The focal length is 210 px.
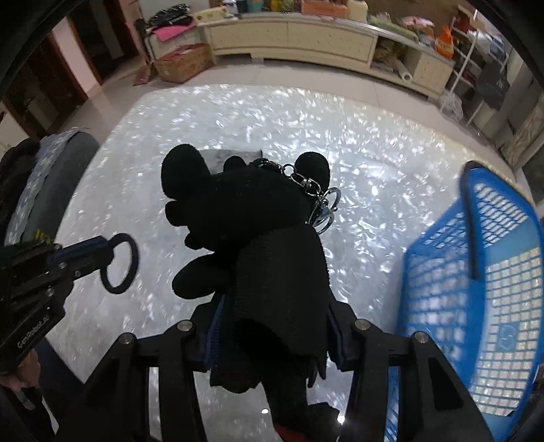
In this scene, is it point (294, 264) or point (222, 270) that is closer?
point (294, 264)

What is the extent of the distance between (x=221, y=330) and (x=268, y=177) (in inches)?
2.86

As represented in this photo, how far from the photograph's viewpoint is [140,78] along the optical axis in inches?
47.46

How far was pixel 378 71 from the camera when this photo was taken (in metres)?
0.96

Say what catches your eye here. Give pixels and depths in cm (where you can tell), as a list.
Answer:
- blue mesh basket (476, 272)
- black plush toy (238, 218): 9.1 cm

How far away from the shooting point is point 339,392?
0.15m

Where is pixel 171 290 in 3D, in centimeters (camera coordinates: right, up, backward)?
(-10.9, -6.3, -19.9)

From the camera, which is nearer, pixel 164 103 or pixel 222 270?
pixel 222 270

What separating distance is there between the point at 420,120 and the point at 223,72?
1.32m

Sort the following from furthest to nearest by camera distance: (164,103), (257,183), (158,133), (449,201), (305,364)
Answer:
(164,103)
(158,133)
(449,201)
(257,183)
(305,364)

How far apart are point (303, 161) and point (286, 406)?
12.9 cm

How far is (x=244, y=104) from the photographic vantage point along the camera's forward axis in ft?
0.98

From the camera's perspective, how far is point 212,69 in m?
1.13

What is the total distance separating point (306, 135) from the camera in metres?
0.27

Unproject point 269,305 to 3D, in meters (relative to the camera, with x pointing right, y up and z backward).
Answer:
(-0.001, -0.027, -0.074)

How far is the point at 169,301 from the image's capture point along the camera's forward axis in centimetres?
19.5

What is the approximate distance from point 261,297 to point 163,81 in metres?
1.84

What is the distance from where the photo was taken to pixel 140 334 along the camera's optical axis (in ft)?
0.59
